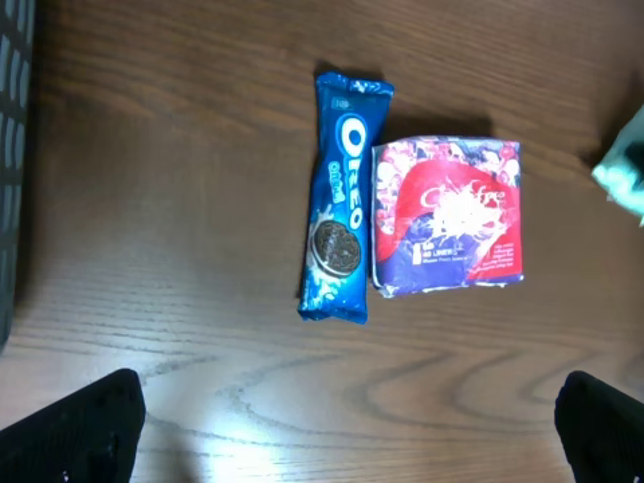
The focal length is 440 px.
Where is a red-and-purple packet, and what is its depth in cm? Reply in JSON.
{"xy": [446, 179], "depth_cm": 33.7}
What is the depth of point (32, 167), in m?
0.295
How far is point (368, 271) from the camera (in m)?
0.357
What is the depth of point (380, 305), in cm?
39.4
